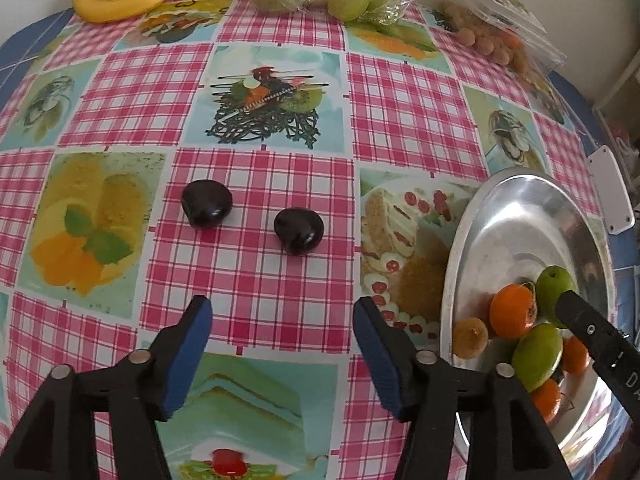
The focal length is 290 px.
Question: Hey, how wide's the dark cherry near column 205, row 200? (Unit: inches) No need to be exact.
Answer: 1 in

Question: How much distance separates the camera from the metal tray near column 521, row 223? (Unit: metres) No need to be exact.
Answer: 0.17 m

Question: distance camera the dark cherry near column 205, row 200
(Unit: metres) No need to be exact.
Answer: 0.15 m

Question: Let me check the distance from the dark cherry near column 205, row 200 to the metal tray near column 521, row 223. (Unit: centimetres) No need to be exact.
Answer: 24 cm

